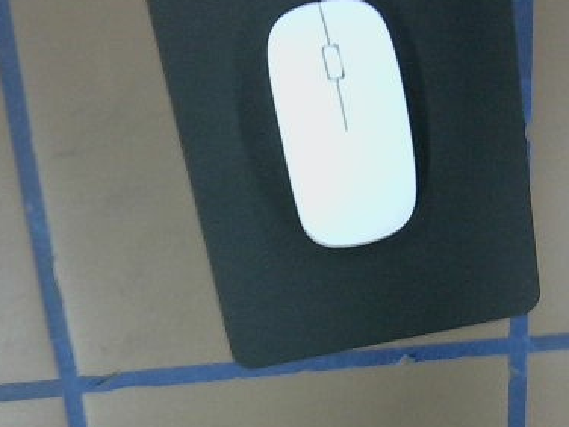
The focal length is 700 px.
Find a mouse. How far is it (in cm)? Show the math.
Location: (332, 56)
Endpoints: (319, 0), (367, 242)
Apparent size = sqrt((367 - 319)^2 + (242 - 0)^2) = 247 px
True size ≈ 12.2 cm
Depth = focal length * true size / apparent size = 700 * 12.2 / 247 = 34.6 cm
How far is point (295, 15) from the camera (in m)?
0.34
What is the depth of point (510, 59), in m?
0.36
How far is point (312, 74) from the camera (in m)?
0.34
